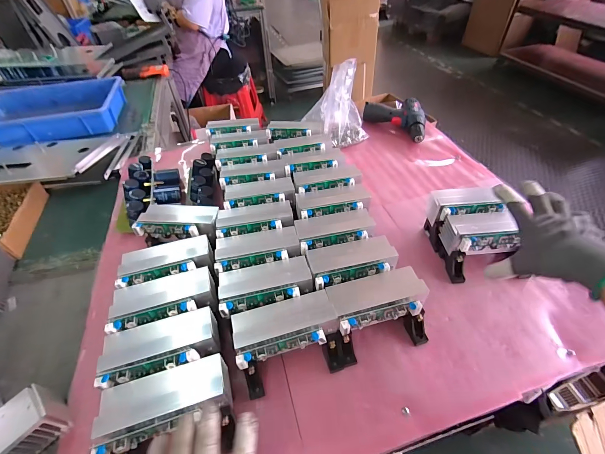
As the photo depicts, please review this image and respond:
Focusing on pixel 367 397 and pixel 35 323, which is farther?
pixel 35 323

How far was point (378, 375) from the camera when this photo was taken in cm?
39.6

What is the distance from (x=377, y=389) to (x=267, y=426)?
0.477 ft

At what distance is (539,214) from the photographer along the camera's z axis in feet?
1.243

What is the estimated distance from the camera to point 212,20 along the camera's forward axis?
5.472 feet

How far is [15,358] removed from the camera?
43.5cm

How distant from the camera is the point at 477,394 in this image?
0.372 metres

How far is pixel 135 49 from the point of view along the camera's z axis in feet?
4.213

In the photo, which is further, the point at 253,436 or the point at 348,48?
the point at 348,48

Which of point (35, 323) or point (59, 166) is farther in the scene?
point (59, 166)

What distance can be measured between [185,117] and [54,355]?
1179mm

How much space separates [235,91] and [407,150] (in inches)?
61.89

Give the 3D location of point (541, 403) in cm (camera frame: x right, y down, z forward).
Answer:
(47.3, 35.0, 58.7)

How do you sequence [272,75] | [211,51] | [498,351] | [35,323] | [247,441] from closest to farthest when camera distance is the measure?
[247,441] < [498,351] < [35,323] < [211,51] < [272,75]

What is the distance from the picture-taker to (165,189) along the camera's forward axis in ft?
2.030

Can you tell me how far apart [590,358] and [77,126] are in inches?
48.27

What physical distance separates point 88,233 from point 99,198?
107 mm

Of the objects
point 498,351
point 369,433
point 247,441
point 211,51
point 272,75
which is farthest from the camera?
point 272,75

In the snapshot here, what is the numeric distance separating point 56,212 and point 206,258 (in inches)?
17.44

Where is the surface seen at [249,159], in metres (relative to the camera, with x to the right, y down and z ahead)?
(-0.112, -0.144, 0.631)

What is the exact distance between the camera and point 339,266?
43.5 centimetres

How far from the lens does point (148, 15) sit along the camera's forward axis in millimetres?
1573

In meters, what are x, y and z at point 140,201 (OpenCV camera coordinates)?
(-0.321, -0.051, 0.585)
